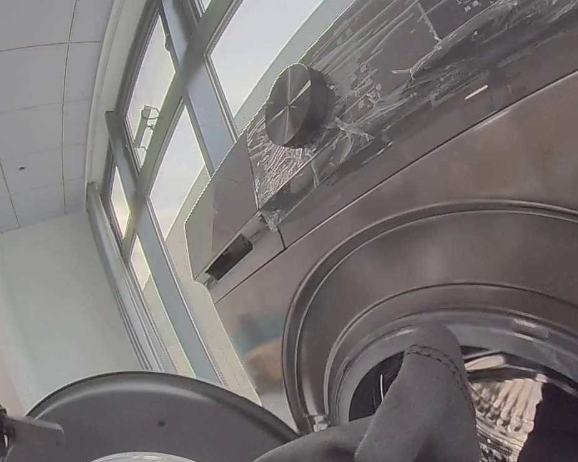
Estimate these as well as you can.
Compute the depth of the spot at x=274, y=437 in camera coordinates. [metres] 0.312
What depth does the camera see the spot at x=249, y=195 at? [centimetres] 30.7
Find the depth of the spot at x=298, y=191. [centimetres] 25.3
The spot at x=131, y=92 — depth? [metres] 2.622
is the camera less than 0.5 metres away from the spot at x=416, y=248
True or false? true
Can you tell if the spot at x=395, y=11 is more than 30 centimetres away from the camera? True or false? false
